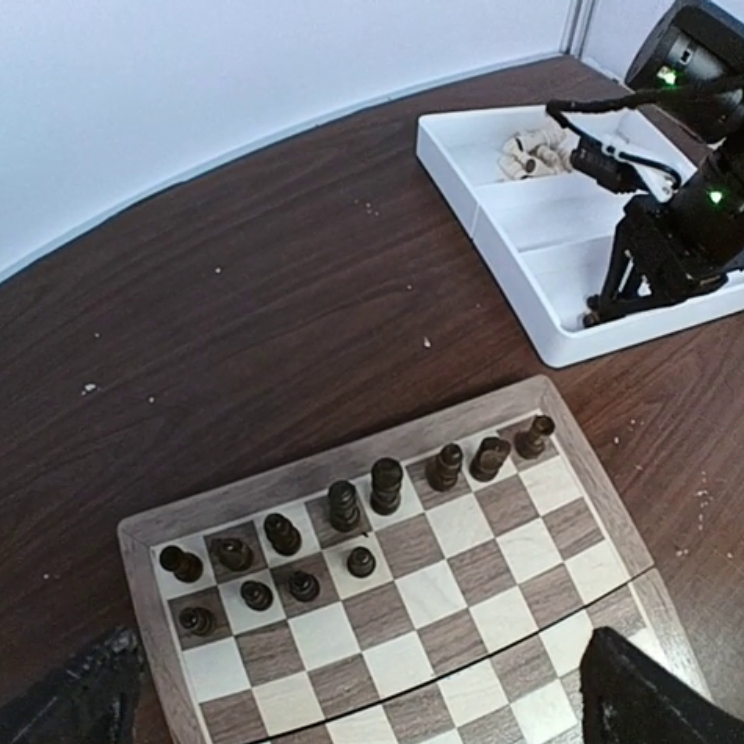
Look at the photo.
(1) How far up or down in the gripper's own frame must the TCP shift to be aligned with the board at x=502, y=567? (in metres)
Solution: 0.114 m down
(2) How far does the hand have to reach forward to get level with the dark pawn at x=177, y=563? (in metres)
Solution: 0.126 m
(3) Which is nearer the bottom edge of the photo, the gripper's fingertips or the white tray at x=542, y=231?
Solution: The gripper's fingertips
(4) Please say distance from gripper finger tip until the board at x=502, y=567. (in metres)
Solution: 0.201 m
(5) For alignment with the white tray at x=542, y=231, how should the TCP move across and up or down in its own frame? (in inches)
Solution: 6.1 in to the right, then 1.5 in up
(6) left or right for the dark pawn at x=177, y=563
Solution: Left
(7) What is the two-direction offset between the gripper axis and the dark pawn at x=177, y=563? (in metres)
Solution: 0.094 m to the left, then 0.095 m down
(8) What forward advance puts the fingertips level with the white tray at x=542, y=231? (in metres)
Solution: 0.385 m
